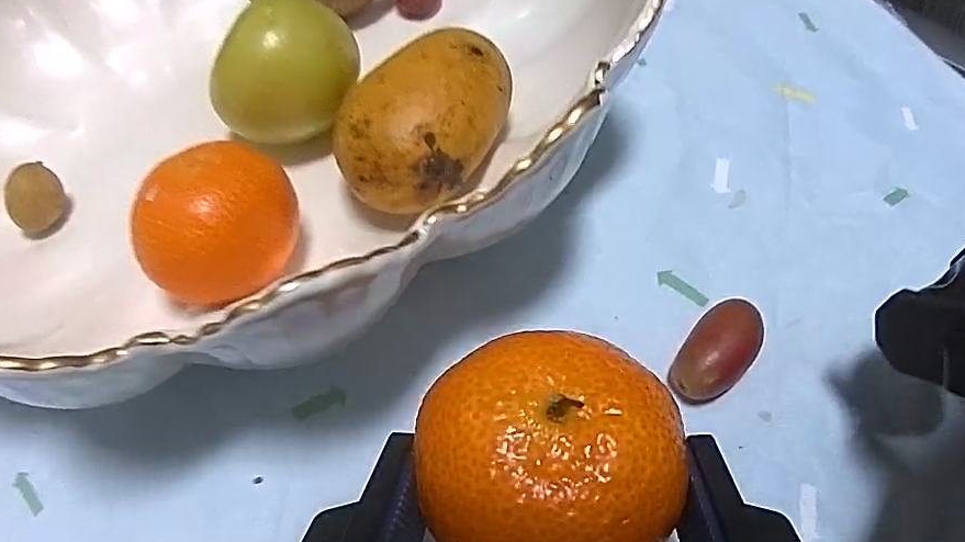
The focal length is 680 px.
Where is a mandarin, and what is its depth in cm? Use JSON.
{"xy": [548, 452], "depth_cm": 9.5}
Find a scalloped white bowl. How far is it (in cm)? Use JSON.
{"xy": [73, 60], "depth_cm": 22.3}
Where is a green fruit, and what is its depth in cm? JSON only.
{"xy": [285, 66], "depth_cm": 17.7}
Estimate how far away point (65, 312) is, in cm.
15.7
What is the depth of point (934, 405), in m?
0.16
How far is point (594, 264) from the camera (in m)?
0.19
